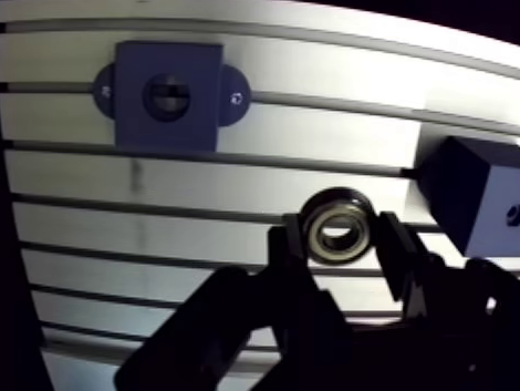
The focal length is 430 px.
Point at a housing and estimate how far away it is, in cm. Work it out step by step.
Position in the image: (147, 124)
Endpoints: (171, 42), (171, 151)
Size in the image = 151 - 42 = 109 px
True size: about 7.7 cm
Distance = focal length * true size / size in the image = 430 * 7.7 / 109 = 30.4 cm
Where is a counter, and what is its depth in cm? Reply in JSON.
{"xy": [274, 141], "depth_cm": 32.5}
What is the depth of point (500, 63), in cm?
30.2
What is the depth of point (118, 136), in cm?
29.2
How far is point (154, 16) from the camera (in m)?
0.284
